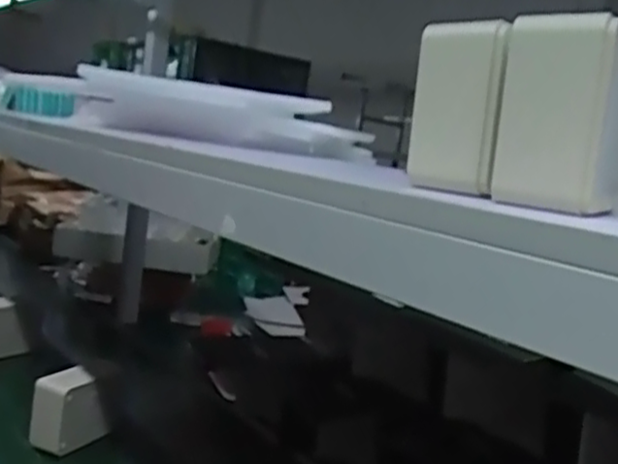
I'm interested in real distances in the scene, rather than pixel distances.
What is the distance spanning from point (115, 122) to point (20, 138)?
0.204 m

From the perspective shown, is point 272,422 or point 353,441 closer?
point 353,441

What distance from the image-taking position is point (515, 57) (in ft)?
1.301

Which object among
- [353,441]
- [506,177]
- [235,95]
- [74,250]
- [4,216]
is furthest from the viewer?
[4,216]

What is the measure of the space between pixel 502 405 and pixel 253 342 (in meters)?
0.403

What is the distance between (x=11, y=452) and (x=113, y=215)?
0.702 meters

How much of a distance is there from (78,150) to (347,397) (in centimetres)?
51.5

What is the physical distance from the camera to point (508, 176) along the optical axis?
40.0cm

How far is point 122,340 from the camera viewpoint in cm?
162.7

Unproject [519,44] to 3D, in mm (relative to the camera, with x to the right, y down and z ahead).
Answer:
(115, -103, 393)

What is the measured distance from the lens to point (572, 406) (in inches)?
27.52

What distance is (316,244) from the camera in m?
0.500

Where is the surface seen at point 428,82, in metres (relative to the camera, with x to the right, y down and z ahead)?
(0.074, -0.092, 0.446)

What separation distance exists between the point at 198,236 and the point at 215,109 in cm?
88.4

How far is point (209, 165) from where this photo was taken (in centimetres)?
54.1

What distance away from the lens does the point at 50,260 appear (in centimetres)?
191.7

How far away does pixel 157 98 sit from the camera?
0.869 metres

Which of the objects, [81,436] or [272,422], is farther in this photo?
[272,422]

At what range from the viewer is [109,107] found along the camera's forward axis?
97.1cm

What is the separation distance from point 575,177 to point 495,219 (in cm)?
6.4

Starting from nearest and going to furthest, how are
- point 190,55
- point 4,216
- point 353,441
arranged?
1. point 353,441
2. point 4,216
3. point 190,55

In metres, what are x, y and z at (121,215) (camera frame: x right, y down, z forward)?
(-0.414, -0.035, 1.603)

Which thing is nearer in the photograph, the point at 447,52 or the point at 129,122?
the point at 447,52
